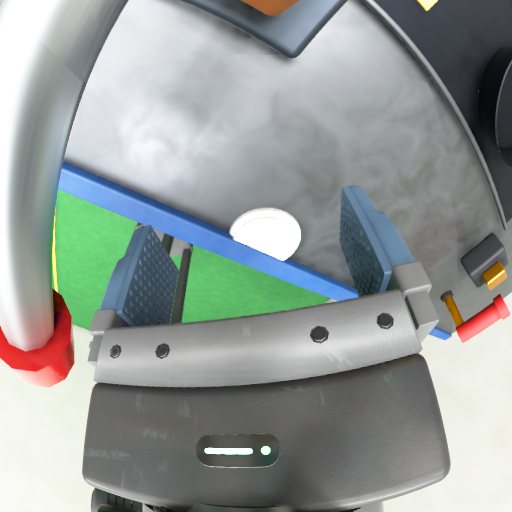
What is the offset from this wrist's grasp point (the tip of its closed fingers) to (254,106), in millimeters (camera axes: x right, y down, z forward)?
(2, -136, 93)

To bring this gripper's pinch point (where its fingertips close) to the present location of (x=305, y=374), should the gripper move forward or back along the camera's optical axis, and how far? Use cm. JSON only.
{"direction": "back", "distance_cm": 7.6}

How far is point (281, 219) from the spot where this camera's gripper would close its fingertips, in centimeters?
19.4

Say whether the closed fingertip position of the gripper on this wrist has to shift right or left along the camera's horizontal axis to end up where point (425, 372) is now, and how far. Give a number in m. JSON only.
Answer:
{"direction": "right", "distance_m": 0.043}

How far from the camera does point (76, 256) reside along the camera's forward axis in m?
1.541

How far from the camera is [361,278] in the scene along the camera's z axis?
4.09 inches

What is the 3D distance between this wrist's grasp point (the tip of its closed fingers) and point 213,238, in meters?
0.204

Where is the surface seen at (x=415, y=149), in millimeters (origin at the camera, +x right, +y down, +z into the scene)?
(197, -132, 255)

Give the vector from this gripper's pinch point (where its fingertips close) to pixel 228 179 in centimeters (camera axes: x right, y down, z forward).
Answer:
(-2.8, -7.6, 15.5)

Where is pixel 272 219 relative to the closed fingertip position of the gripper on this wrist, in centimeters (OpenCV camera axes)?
(2.4, -3.3, 18.4)

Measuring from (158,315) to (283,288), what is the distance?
1.821 metres

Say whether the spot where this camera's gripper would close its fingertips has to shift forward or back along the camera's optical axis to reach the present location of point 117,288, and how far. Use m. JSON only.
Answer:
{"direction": "back", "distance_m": 0.036}

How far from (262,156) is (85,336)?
2.998m

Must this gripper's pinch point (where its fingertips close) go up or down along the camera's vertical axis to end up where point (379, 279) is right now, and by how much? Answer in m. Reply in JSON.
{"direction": "down", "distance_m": 0.020}

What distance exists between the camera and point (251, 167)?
0.276 metres

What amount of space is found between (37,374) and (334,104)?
1.039ft

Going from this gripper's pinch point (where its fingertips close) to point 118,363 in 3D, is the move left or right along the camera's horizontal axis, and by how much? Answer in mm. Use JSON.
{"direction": "left", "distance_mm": 38}

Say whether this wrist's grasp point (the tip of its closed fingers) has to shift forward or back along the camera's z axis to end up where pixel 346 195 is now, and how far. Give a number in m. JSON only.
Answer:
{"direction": "back", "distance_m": 0.024}

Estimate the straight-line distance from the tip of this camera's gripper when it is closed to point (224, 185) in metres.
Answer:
0.178

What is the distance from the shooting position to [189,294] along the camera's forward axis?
6.268 feet
